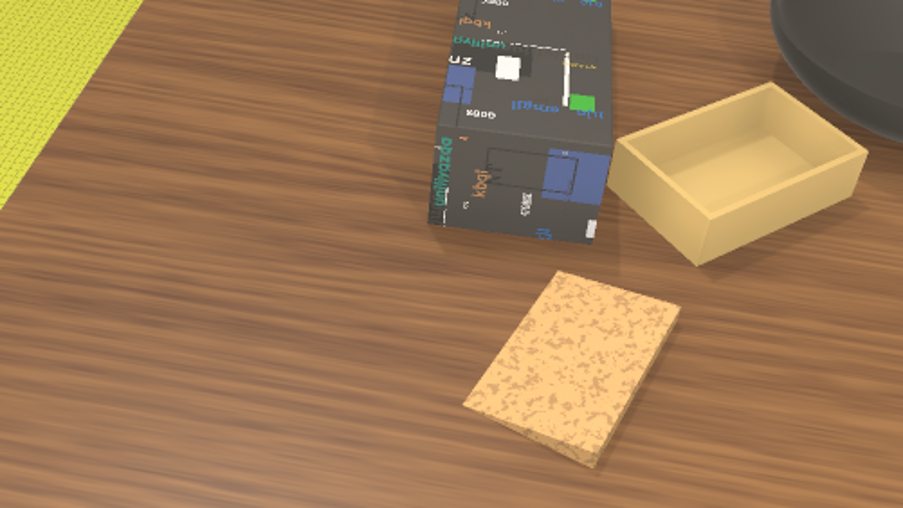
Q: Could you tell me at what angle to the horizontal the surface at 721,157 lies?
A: approx. 0 deg
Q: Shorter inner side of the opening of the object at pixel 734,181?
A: approx. 2.7 inches
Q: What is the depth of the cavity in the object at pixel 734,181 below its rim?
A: approx. 1.2 inches
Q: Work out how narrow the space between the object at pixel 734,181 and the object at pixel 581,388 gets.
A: approx. 1.8 inches
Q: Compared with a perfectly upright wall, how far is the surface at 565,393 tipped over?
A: approx. 80 deg
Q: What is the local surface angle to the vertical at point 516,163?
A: approx. 0 deg
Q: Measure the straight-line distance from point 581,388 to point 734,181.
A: approx. 7.7 inches
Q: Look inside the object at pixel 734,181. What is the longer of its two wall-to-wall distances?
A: approx. 4.5 inches
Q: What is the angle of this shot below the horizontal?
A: approx. 43 deg
